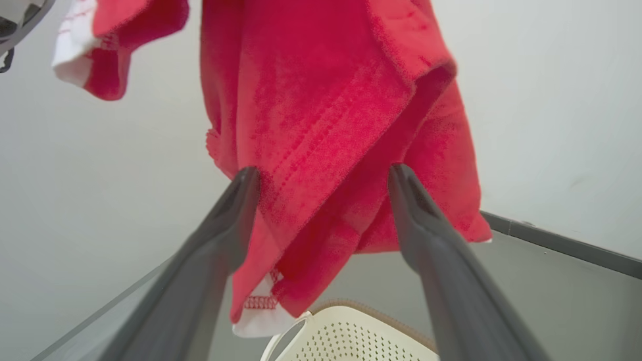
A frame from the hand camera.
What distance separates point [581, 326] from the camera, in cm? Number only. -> 58.9
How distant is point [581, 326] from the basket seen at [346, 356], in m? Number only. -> 0.431
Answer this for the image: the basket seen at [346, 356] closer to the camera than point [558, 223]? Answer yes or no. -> Yes.
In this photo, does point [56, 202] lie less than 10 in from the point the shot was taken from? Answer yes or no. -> No.
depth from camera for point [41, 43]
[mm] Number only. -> 557
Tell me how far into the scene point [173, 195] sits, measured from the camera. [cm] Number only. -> 80.6
